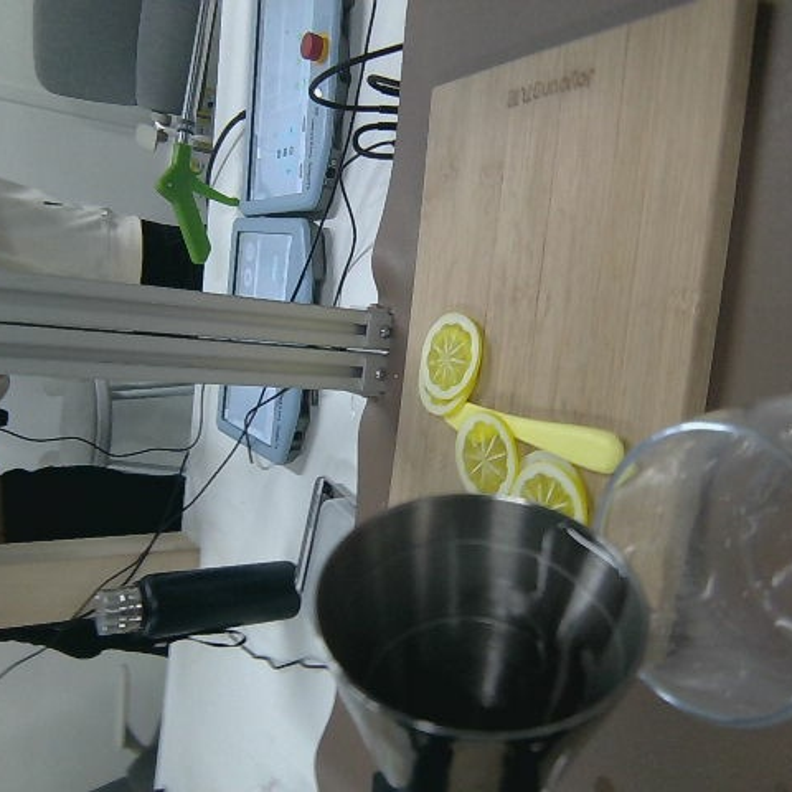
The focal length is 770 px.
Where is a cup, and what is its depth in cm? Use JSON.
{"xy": [543, 644], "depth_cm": 17.7}
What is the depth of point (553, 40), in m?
0.470
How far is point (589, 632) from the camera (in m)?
0.165
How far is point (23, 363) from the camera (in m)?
0.458
